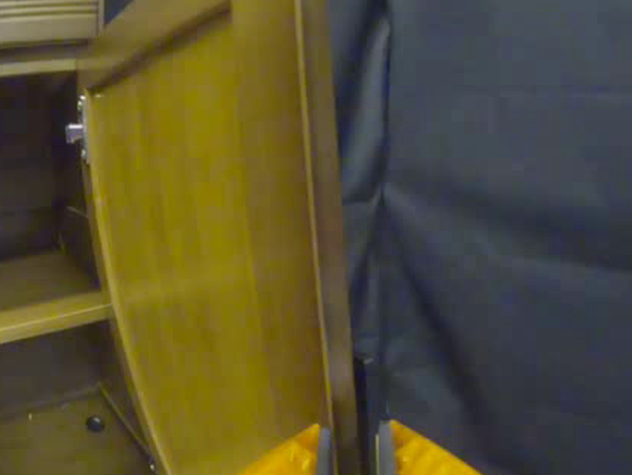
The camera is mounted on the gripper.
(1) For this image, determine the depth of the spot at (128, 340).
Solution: Roughly 0.357 meters from the viewpoint.
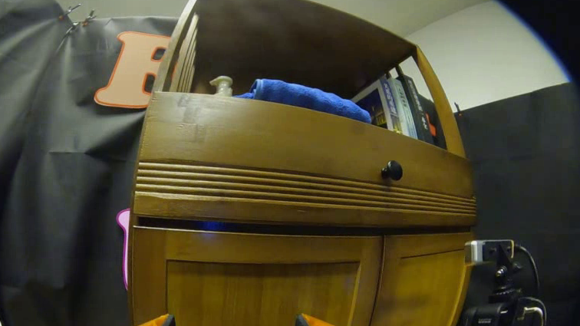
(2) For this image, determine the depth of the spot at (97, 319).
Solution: Roughly 0.318 meters from the viewpoint.
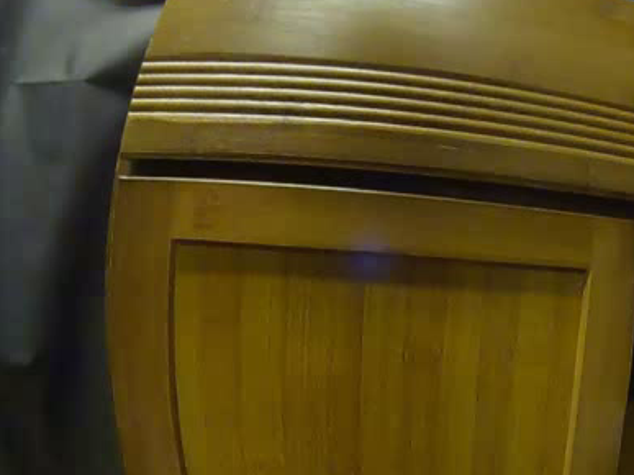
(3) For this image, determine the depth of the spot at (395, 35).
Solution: Roughly 0.232 meters from the viewpoint.
